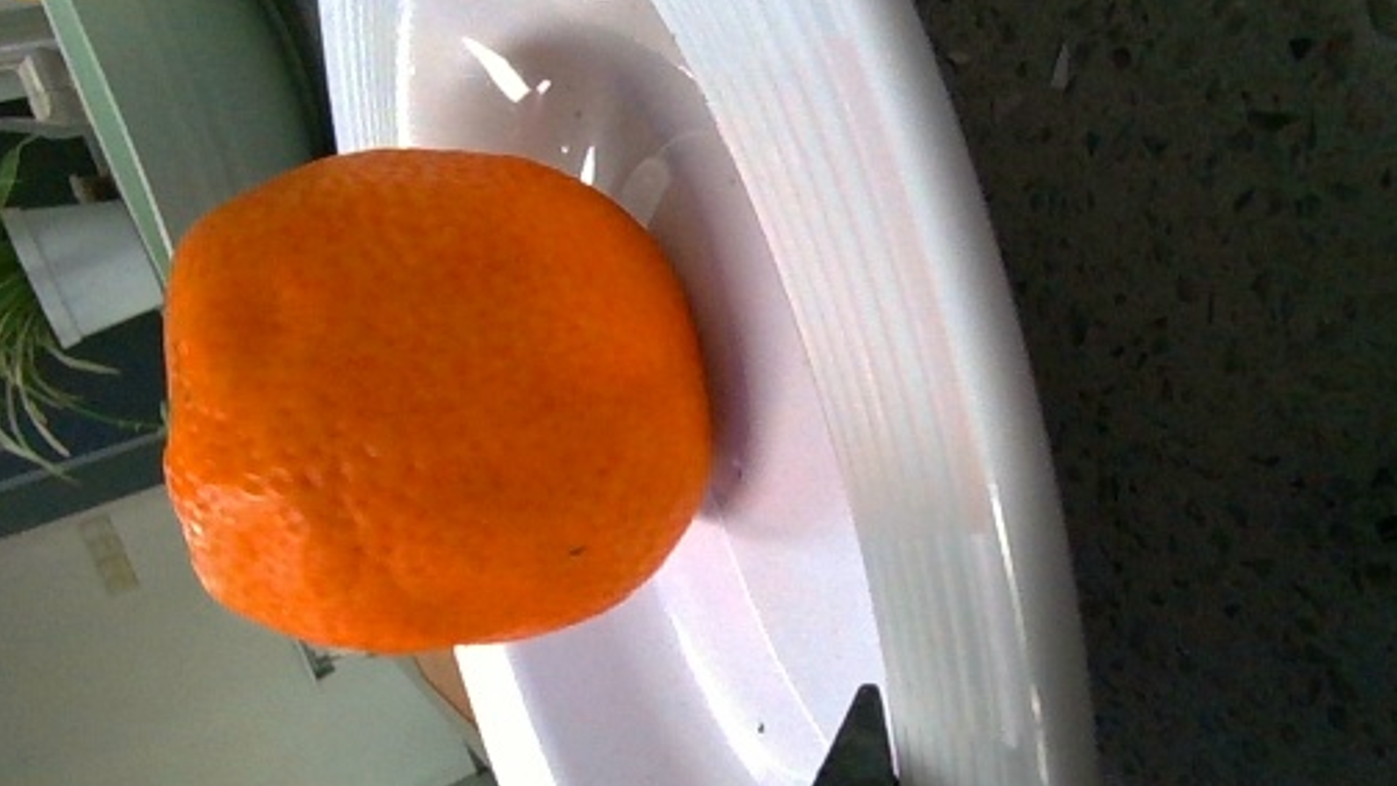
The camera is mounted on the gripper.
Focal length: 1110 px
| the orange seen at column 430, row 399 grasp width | 6 cm |
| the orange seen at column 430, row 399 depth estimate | 12 cm |
